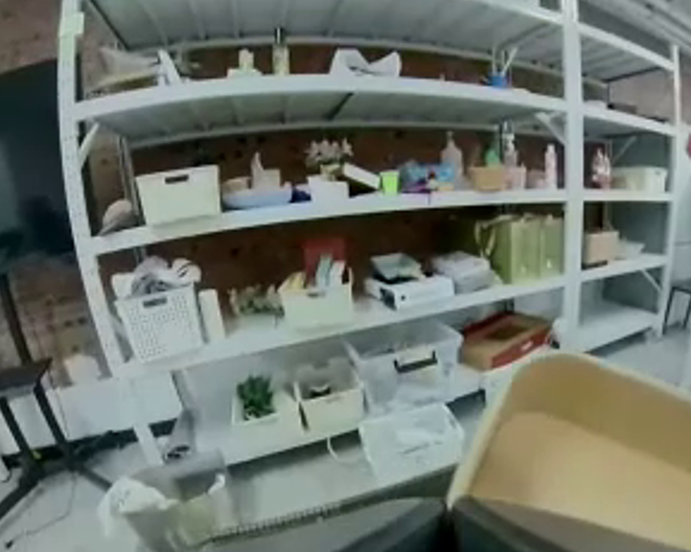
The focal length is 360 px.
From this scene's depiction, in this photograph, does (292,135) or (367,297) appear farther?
(292,135)

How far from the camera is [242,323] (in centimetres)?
142.7

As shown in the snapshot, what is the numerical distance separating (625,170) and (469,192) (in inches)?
47.20

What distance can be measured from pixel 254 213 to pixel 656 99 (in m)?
3.230

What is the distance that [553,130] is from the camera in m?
1.520

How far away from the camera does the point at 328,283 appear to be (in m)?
1.227

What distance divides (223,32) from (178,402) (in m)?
1.748

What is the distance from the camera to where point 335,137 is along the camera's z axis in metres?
1.812

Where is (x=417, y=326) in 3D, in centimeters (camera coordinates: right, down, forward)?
(31.8, 22.5, 159.4)

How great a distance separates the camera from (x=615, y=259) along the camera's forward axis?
5.577 feet

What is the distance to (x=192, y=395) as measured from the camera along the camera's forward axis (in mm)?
1799

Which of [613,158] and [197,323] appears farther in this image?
[613,158]

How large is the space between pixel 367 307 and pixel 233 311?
604mm

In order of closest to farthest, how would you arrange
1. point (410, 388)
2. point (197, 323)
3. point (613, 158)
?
point (197, 323)
point (410, 388)
point (613, 158)

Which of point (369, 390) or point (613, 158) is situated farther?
point (613, 158)

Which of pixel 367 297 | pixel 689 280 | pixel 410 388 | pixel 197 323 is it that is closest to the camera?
pixel 197 323

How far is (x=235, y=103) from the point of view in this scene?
4.156 ft

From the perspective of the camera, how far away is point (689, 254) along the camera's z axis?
6.096 feet

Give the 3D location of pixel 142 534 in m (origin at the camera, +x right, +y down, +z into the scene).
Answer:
(-0.706, 0.787, 0.982)

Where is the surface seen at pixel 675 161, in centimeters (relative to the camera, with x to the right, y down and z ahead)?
(197.7, -80.7, 162.2)

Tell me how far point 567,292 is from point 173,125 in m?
1.927

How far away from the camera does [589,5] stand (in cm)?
200.3

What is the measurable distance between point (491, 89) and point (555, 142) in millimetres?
1164
